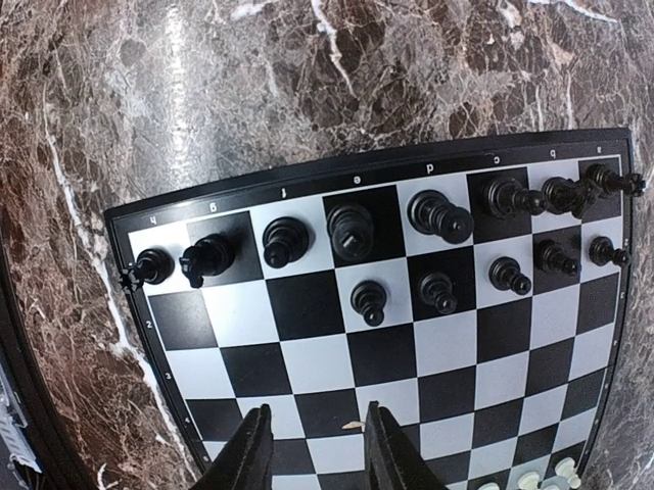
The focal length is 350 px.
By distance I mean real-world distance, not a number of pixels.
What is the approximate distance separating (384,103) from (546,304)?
0.419ft

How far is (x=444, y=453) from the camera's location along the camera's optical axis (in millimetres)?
173

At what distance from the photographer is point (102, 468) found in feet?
0.723

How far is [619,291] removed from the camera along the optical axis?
0.481 ft

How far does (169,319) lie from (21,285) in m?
0.135

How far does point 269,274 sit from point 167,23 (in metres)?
0.140

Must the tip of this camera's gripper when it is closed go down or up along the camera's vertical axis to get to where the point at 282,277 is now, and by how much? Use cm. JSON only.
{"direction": "up", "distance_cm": 3.8}

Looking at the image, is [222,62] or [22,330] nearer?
[222,62]

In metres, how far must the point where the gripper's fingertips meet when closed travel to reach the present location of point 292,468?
0.120

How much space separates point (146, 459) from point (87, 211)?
187 millimetres

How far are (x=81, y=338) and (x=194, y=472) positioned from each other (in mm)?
125

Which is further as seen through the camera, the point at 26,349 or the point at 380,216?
the point at 26,349

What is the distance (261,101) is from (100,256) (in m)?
0.125

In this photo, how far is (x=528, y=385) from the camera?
0.528 feet

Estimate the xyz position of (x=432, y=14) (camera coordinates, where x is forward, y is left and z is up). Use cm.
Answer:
(13.9, -5.6, 11.3)

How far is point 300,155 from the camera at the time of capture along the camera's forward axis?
0.159 m

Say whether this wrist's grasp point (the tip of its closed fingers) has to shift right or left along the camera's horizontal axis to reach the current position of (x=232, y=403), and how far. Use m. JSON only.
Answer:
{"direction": "left", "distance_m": 0.046}

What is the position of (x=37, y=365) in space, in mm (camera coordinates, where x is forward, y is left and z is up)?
(200, 216, -93)

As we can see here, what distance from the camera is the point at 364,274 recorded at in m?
0.151

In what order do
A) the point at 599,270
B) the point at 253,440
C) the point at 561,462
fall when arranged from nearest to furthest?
the point at 253,440 < the point at 599,270 < the point at 561,462

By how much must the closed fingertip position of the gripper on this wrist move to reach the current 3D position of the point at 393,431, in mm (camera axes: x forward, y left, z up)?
(-16, -19, 6)

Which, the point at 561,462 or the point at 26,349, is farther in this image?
the point at 26,349

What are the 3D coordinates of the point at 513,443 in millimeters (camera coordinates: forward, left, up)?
(171, -122, -123)

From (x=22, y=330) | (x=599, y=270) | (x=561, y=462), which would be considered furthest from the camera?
(x=22, y=330)

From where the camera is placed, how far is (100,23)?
0.479ft

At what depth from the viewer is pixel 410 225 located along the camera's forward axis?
14.6cm

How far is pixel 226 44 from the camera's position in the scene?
14.8cm
